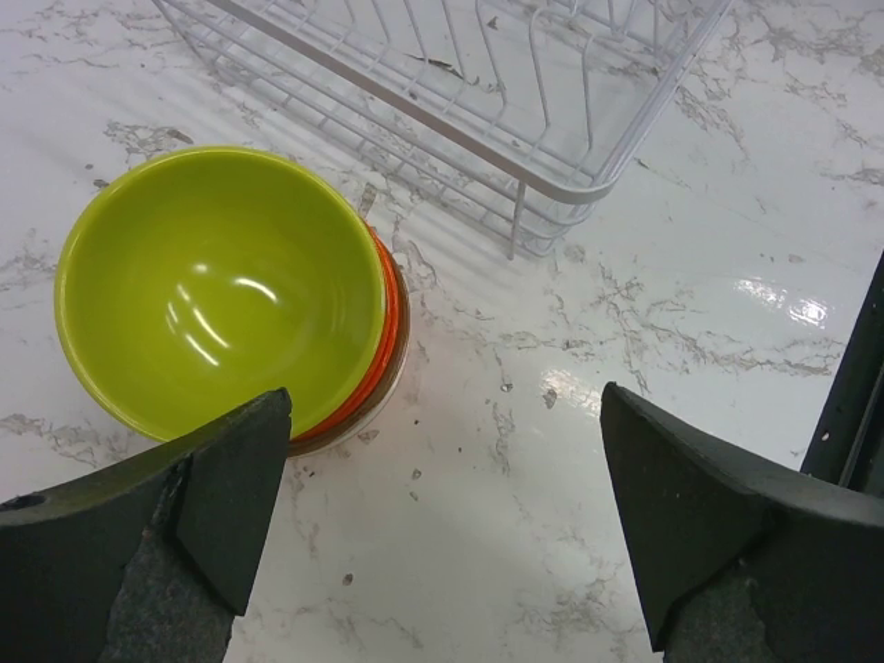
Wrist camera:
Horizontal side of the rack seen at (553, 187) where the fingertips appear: left
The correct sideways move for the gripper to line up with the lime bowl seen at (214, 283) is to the left.
